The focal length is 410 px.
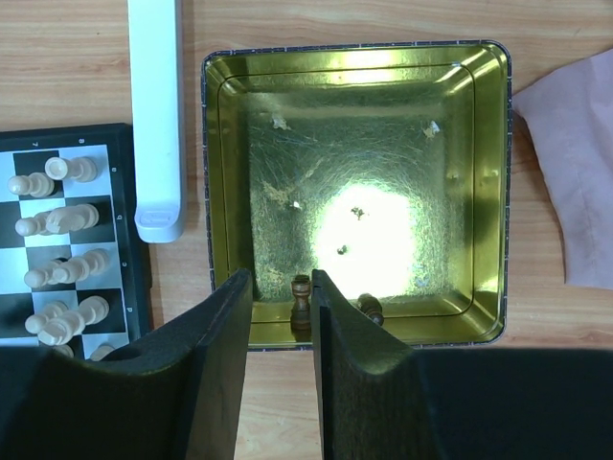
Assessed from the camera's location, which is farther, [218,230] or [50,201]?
[50,201]

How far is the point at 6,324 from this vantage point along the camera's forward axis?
278 mm

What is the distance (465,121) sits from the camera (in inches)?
10.69

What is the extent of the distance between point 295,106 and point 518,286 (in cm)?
19.8

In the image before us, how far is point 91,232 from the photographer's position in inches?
10.66

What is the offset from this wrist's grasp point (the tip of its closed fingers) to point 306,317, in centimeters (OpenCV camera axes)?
(0.9, 3.9, 12.2)

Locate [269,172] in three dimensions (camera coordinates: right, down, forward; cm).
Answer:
(-2.5, -3.9, 27.7)

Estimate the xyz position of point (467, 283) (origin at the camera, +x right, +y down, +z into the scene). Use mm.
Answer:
(111, 37, 286)

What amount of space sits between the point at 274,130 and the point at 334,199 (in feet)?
0.20

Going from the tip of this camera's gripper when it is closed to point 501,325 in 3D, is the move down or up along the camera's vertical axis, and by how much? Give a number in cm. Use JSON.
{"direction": "down", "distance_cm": 3.6}

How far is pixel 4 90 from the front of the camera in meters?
0.28

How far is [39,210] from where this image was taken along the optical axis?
27.0 centimetres

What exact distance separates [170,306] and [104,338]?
4.8cm

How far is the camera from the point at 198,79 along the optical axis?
27.4cm

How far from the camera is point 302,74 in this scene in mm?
263

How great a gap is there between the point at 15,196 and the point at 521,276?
34.9 centimetres

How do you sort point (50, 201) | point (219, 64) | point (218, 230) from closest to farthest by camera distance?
point (219, 64), point (218, 230), point (50, 201)

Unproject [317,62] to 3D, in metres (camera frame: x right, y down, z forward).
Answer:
(0.006, -0.099, 0.243)

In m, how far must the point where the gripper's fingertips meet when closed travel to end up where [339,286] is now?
0.14

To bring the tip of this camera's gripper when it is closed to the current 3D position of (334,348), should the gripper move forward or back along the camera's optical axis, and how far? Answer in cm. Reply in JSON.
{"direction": "back", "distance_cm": 6.7}

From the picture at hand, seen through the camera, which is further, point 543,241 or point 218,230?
point 543,241

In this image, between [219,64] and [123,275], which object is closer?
[219,64]

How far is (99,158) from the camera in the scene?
26.5cm

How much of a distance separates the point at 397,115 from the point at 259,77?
9.4 cm

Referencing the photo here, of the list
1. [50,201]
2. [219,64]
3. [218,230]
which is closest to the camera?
[219,64]

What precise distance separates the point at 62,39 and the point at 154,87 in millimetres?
82

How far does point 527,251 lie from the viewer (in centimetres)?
28.8
